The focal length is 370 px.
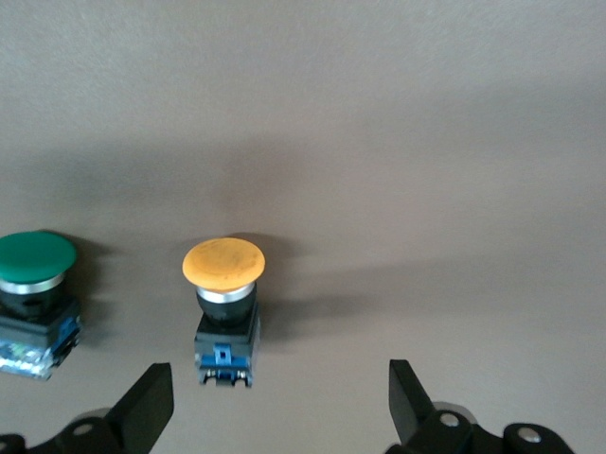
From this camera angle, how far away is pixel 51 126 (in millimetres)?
177

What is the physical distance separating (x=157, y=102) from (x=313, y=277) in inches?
4.77

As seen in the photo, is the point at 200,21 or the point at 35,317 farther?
the point at 35,317

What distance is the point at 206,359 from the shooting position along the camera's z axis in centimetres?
19.2

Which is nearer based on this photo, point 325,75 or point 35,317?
point 325,75

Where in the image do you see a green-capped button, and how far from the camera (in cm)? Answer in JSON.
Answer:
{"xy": [33, 283], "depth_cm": 17.9}

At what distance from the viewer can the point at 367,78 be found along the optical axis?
16.8cm

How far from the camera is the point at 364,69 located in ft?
0.547

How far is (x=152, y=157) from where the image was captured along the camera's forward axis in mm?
183

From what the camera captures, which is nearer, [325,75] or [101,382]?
[325,75]

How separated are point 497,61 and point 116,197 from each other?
7.76 inches

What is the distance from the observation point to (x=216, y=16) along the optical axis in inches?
6.23

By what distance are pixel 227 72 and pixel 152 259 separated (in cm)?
10.9

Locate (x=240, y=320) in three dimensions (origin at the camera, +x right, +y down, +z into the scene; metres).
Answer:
(-0.034, 0.046, 0.189)

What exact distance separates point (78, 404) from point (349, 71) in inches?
10.83

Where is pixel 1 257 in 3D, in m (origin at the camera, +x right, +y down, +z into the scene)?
(-0.148, 0.013, 0.177)

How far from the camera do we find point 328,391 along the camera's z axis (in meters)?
0.245

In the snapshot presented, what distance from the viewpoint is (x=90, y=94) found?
171mm
